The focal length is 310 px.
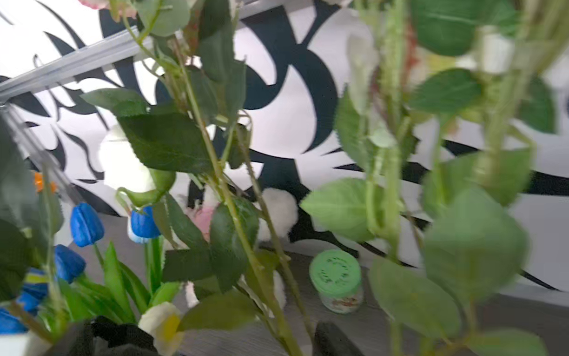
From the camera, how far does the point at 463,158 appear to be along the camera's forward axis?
18.9 centimetres

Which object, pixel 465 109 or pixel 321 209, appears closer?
pixel 465 109

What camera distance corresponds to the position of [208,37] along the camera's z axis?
16.8cm

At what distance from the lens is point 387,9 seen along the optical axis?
0.150 m

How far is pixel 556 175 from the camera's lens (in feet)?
1.247

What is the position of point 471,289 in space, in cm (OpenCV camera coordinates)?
(8.6, 4.9, 17.7)

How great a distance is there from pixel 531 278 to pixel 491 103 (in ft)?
1.301

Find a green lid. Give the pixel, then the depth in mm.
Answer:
(336, 280), 468 mm

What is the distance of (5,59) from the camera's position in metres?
0.549

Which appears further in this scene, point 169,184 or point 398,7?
point 169,184

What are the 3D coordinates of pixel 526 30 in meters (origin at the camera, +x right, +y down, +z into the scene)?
(0.093, -0.056, 0.146)

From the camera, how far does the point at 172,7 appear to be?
0.479 ft

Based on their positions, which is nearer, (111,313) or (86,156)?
(111,313)

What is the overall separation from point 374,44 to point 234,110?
0.085 meters

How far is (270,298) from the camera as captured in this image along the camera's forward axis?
0.212 metres

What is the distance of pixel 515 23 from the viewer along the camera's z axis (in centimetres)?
14.6

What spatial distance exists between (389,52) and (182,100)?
113 millimetres

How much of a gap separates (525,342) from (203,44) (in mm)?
228
